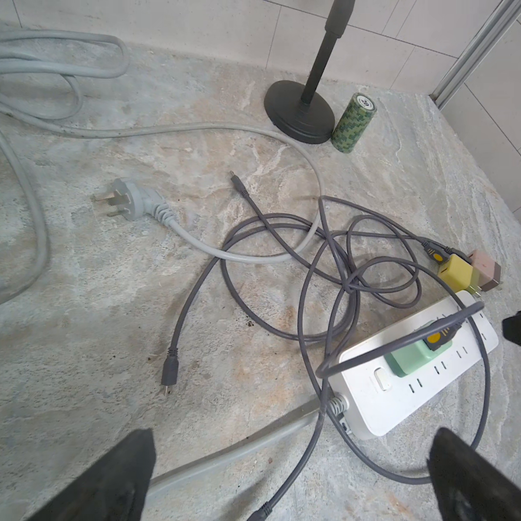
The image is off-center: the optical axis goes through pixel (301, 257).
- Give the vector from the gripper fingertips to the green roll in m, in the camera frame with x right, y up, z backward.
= [0.094, 0.256, -0.303]
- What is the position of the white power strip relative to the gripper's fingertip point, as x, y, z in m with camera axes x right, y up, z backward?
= [0.081, -0.051, -0.161]
